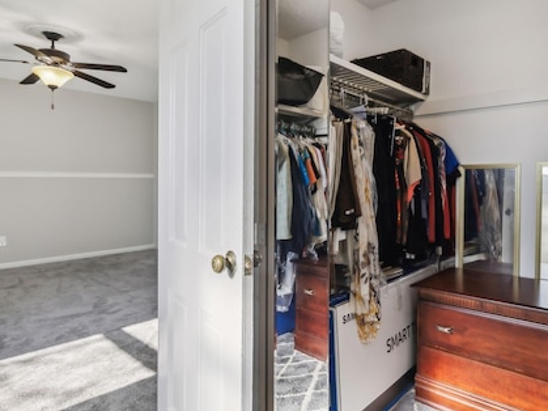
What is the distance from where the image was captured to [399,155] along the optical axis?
197cm

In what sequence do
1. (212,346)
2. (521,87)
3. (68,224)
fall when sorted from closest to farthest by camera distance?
(212,346) → (521,87) → (68,224)

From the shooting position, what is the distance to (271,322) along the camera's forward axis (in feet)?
3.76

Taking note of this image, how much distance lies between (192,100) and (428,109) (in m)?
1.77

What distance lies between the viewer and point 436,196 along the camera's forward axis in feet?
6.98

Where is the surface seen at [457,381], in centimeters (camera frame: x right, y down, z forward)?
(96, 92, 183)

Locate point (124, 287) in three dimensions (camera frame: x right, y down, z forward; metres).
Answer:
(-1.68, 0.92, 4.30)

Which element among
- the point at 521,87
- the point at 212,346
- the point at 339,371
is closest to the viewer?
the point at 212,346

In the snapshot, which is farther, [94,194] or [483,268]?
[94,194]

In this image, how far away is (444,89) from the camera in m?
2.31

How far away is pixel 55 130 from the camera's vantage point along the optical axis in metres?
5.48

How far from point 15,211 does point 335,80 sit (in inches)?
205

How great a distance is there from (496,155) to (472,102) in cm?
37

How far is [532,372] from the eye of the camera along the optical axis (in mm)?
1595

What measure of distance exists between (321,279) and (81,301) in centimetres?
321

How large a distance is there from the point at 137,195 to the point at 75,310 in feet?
10.2

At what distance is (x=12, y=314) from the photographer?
3487 mm

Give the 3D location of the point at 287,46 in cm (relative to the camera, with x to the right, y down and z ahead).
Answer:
(5, -55, 119)

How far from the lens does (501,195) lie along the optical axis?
2105mm

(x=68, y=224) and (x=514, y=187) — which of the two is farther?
(x=68, y=224)

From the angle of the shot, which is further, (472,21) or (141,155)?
(141,155)

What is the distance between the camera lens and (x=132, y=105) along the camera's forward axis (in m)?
6.17

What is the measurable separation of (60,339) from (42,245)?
10.3 feet
